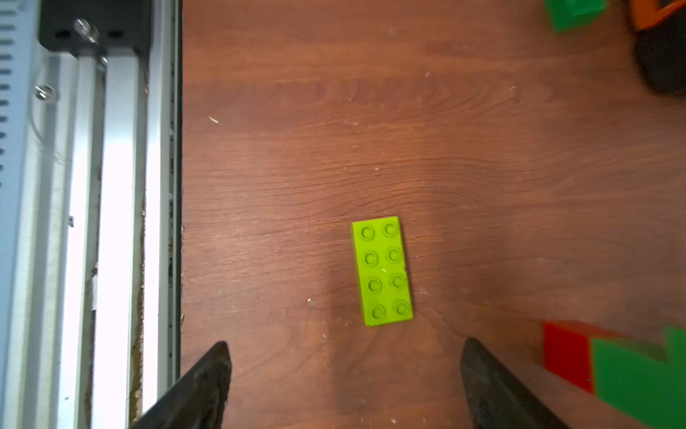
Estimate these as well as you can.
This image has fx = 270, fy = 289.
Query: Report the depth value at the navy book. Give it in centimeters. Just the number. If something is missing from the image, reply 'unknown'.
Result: unknown
Query: Tell me if the surface at (261, 330) is nearer to the camera than 40 centimetres.
Result: yes
Query: Quick sanity check: the surface at (391, 163) more than 40 centimetres out from the camera?
Result: no
Query: Work out how far the oblong lime-green plastic brick is from the camera's viewpoint. Give it in centimeters. Just the number. If something is missing from the image, reply 'unknown'.
Result: 19.5
